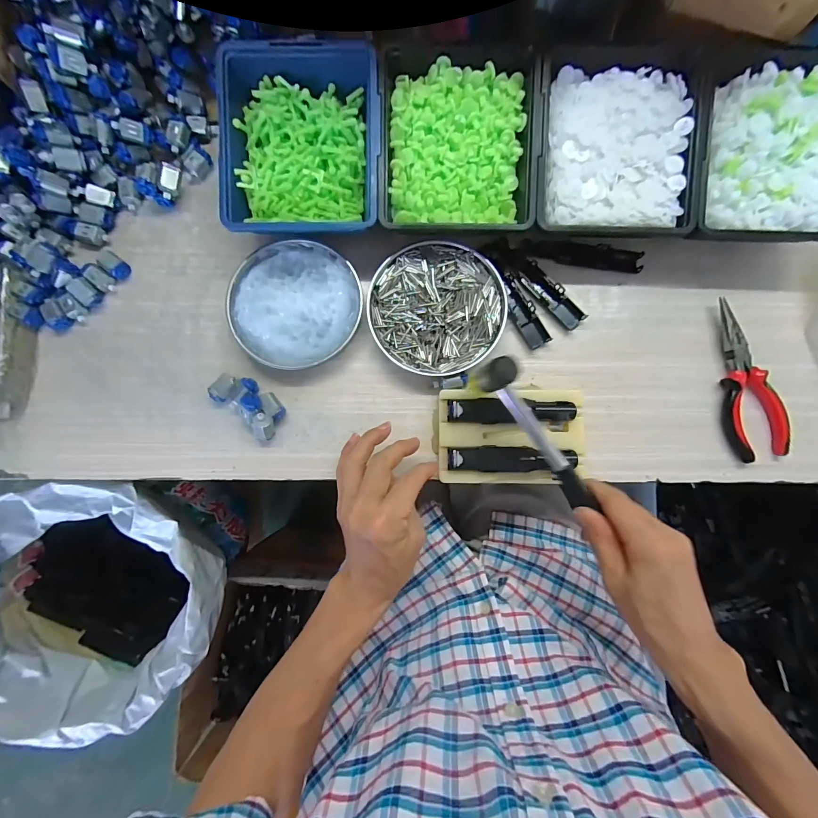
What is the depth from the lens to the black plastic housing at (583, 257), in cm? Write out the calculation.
Edge pixels: (521, 247), (640, 261)
True size parallel to the image plane ≈ 12.4 cm
Apparent size = √((640 − 521)² + (261 − 247)²) = 120 px
Focal length ≈ 370 px
Depth = focal length × true size / apparent size = 370 × 12.4 / 120 = 38.2 cm
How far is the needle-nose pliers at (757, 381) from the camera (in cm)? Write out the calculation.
Edge pixels: (720, 297), (754, 462)
True size parallel to the image plane ≈ 16.8 cm
Apparent size = √((754 − 720)² + (462 − 297)²) = 168 px
Depth = focal length × true size / apparent size = 370 × 16.8 / 168 = 37.0 cm
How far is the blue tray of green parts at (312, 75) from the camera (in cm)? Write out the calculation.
Edge pixels: (297, 41), (297, 234)
True size parallel to the image plane ≈ 18.6 cm
Apparent size = 234 − 41 = 193 px
Depth = focal length × true size / apparent size = 370 × 18.6 / 193 = 35.7 cm
